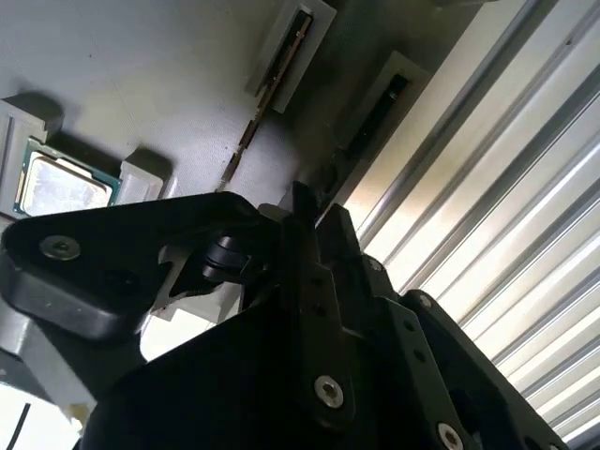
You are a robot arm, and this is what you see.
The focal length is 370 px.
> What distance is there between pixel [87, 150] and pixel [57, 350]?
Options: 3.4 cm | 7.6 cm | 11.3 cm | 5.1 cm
11.3 cm
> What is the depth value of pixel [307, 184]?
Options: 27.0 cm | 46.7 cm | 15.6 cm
15.6 cm
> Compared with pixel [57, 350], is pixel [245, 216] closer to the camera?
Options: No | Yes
No
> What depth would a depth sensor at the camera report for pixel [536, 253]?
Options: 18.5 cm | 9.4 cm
18.5 cm
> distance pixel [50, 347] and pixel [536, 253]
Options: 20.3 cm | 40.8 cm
20.3 cm
